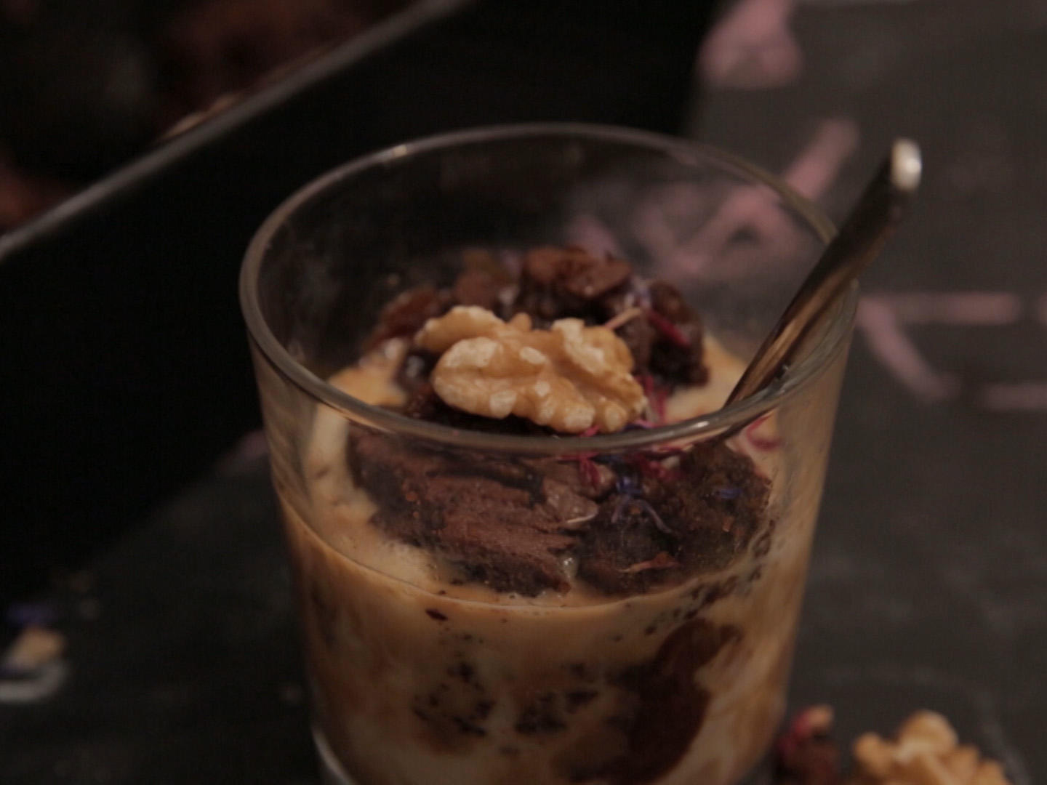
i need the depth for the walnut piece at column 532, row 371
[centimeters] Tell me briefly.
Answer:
I'd estimate 23.6cm.
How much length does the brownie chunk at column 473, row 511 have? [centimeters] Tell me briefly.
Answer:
Somewhere around 2.9cm.
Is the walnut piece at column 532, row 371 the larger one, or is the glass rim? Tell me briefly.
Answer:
The glass rim is bigger in reality.
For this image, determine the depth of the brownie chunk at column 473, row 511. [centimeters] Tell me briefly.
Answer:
Approximately 21.5cm.
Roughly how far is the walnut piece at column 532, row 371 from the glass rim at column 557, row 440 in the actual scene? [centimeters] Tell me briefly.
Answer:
About 3.5cm.
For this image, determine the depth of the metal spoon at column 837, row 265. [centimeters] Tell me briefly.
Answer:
It's 21.1cm away.
